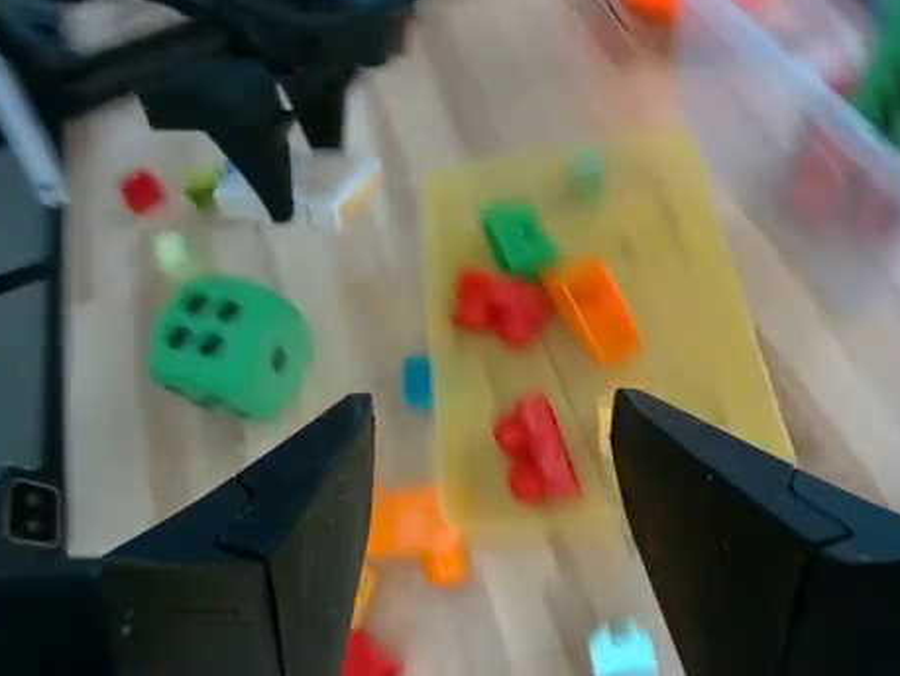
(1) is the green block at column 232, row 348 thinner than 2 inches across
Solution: no
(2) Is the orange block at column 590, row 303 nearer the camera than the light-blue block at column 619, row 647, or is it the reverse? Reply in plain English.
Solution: The light-blue block is closer.
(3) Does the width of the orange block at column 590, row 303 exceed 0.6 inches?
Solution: yes
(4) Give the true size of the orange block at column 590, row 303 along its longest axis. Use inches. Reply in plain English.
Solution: My estimate is 3 inches.
